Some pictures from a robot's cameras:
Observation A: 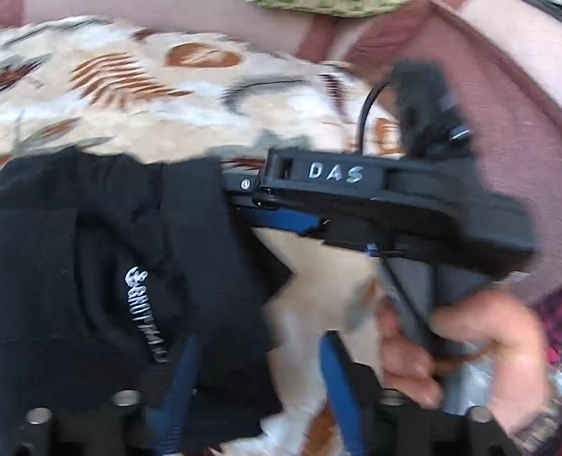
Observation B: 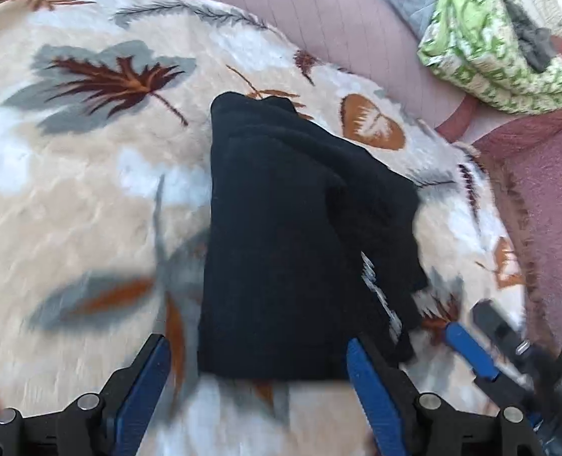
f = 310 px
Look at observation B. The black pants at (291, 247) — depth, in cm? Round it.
~15 cm.
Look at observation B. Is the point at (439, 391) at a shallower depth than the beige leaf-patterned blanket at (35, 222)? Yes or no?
No.
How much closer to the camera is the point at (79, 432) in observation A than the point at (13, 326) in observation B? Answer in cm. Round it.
5 cm.
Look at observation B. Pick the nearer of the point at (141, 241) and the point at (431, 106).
The point at (141, 241).
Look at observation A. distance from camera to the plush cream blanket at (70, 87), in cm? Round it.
~27 cm.
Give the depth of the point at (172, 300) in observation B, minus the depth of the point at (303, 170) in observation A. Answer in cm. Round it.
5 cm.
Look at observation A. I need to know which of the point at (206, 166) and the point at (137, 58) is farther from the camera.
The point at (137, 58).
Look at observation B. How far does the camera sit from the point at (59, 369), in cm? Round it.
~11 cm.
